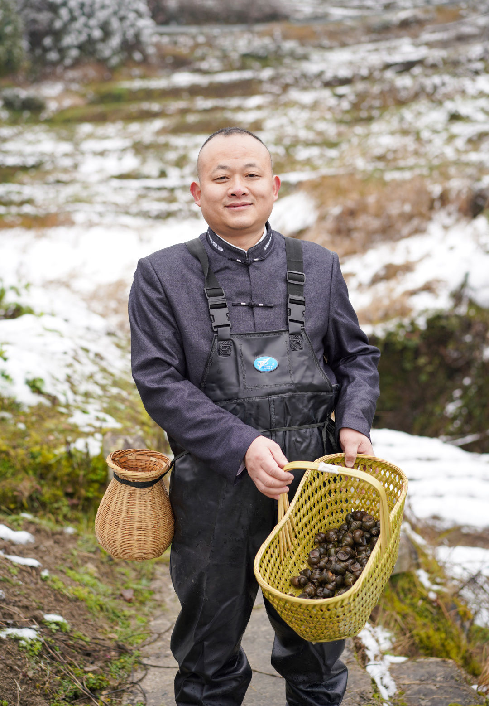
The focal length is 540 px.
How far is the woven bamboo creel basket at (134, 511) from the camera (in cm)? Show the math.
Edges: (134, 448), (134, 560)
Actual span ~ 37.8 cm
Span in pixels = 560 - 448 = 112 px
Depth = focal length * actual span / span in pixels = 540 * 37.8 / 112 = 182.2 cm
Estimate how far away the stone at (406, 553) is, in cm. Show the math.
Edges: (402, 530), (393, 575)
Actual span ~ 25.3 cm
Span in pixels = sqrt((402 - 393)**2 + (575 - 530)**2) = 46 px
Depth = focal length * actual span / span in pixels = 540 * 25.3 / 46 = 297.0 cm
